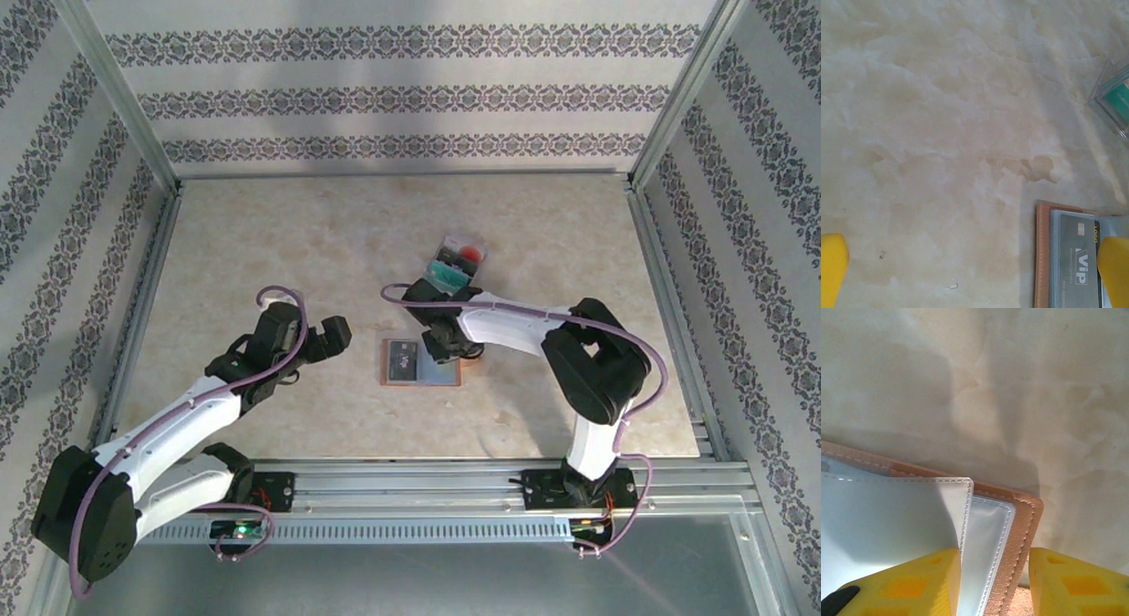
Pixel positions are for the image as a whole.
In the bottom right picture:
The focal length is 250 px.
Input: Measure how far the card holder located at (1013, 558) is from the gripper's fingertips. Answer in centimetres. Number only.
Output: 1.0
